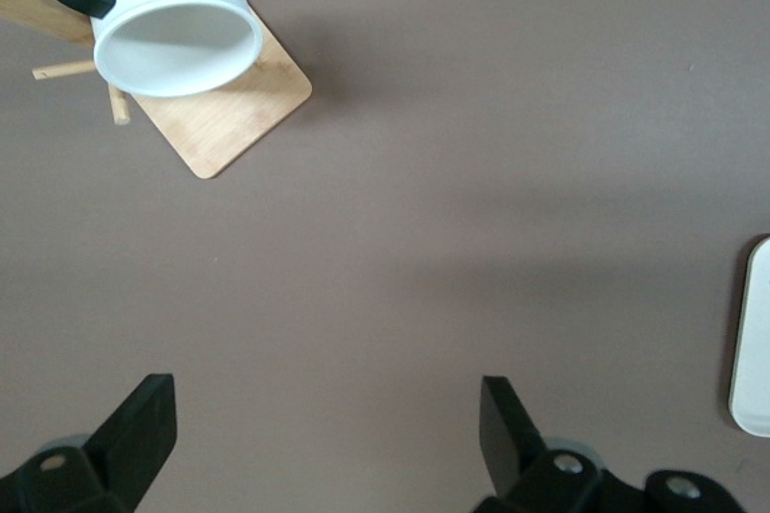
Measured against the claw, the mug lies left.
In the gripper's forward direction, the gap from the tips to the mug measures 141 mm.
